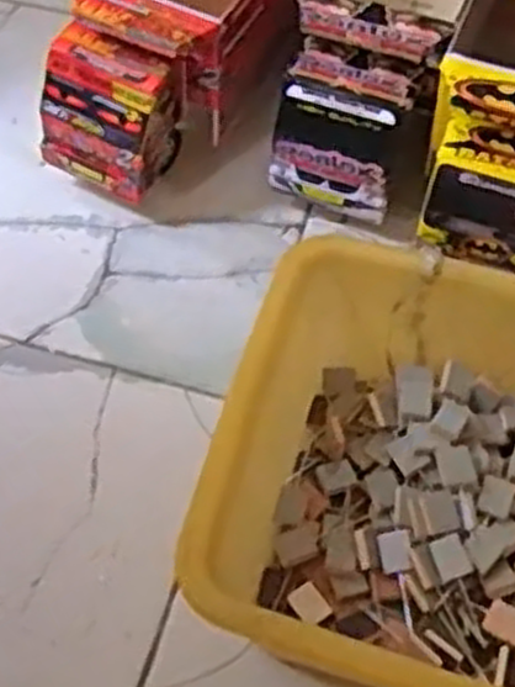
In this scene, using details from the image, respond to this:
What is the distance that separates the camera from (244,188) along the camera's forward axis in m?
0.827

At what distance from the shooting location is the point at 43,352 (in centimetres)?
72.3

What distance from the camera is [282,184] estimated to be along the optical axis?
0.799 m

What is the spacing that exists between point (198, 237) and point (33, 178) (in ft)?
0.518

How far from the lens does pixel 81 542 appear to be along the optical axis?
63.8 cm

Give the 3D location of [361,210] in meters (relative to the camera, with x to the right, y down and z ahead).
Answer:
(0.084, -0.108, 0.782)

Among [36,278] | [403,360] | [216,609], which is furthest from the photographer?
[36,278]

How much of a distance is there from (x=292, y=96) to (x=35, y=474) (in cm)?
33.8

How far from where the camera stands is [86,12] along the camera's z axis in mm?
715

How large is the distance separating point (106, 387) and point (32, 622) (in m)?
0.172

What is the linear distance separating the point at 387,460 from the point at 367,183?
0.751ft

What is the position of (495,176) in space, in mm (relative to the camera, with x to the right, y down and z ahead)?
(167, -117, 682)

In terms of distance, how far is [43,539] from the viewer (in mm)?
638

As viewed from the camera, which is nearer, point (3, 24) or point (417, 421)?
point (417, 421)

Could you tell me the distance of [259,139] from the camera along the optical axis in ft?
2.757

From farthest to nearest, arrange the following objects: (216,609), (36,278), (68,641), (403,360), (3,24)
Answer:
(3,24), (36,278), (403,360), (68,641), (216,609)

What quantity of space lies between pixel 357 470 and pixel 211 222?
271 millimetres

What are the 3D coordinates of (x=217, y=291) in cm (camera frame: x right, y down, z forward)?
(-3.2, -4.1, 76.7)

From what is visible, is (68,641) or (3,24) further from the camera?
(3,24)

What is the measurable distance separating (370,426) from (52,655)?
0.245 metres

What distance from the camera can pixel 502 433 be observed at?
2.168 ft

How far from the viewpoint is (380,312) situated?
655 millimetres

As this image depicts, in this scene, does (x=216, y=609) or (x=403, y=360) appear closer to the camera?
(x=216, y=609)
